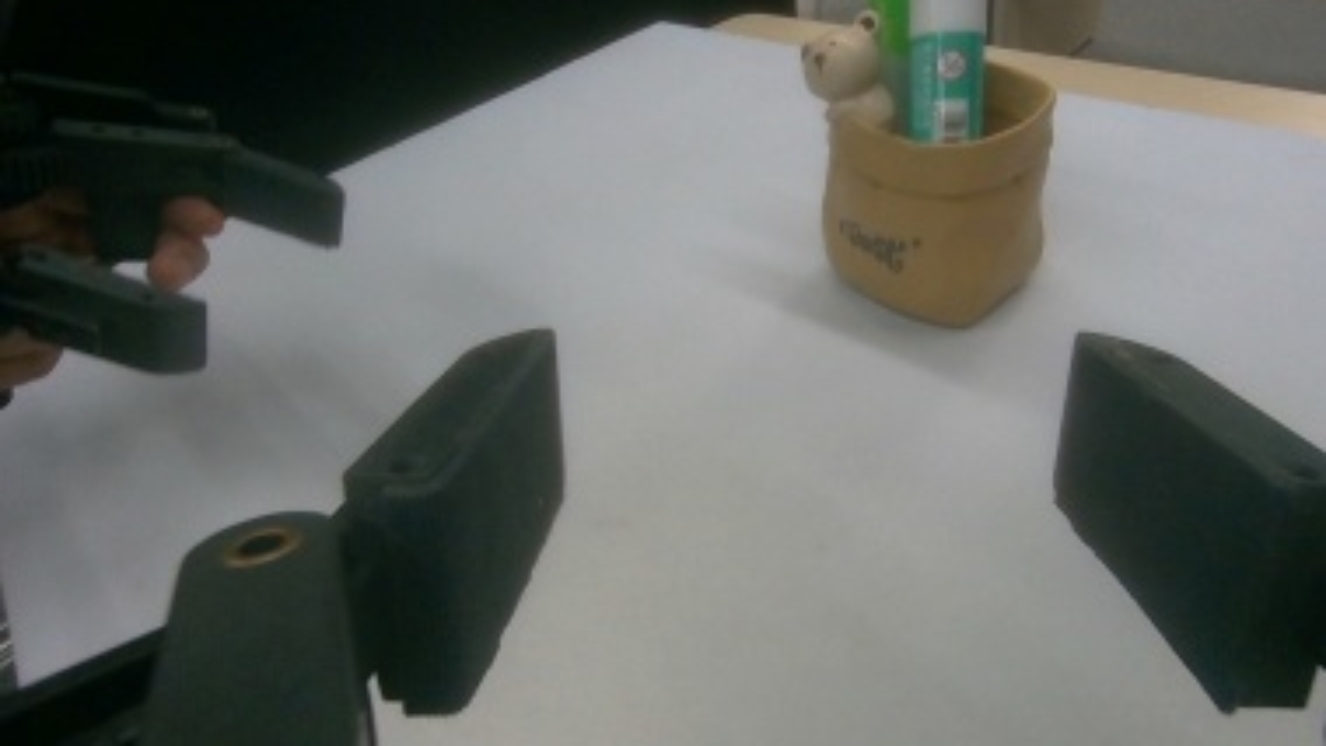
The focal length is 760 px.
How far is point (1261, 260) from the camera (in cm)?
29.4
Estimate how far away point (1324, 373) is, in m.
0.248
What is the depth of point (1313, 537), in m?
0.065
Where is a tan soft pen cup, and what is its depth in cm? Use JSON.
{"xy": [935, 232], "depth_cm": 26.3}
